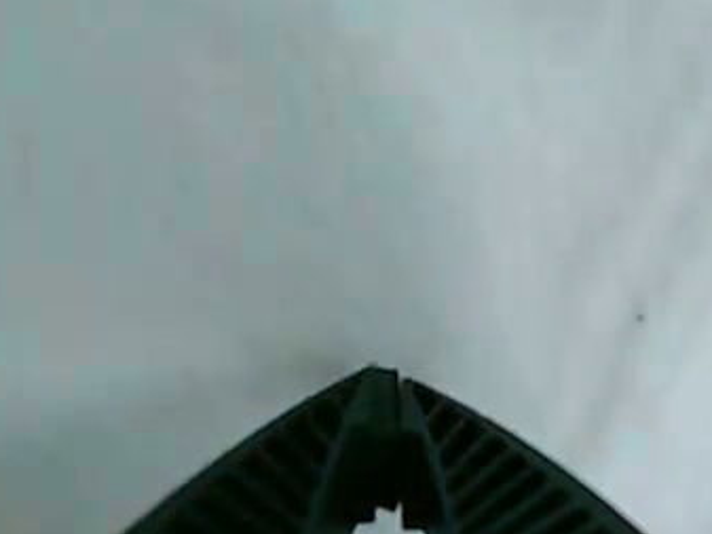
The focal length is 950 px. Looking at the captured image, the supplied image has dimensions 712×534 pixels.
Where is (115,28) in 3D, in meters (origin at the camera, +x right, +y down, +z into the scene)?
(-0.030, -0.030, 0.124)

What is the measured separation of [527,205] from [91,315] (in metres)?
0.06

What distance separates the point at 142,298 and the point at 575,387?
0.06 m

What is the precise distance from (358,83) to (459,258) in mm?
26

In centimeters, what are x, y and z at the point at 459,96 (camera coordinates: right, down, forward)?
(1.3, -2.1, 11.8)

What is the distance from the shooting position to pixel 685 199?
4.54 inches

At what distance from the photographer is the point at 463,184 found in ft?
0.39

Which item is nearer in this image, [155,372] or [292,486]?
[292,486]

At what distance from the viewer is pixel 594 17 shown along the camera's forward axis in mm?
113

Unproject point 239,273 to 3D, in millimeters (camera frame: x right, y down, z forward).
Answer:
(-15, 1, 128)

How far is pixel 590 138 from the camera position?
116 mm

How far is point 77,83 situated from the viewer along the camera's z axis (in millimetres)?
126

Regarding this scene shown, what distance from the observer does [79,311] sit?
0.13 metres

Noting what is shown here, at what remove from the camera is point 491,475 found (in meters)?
0.10

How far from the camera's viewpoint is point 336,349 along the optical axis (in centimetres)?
12.8

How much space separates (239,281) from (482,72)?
0.137 ft

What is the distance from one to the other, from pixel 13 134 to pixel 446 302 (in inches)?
2.38

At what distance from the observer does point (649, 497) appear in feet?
0.41

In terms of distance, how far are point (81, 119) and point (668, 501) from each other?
0.301ft
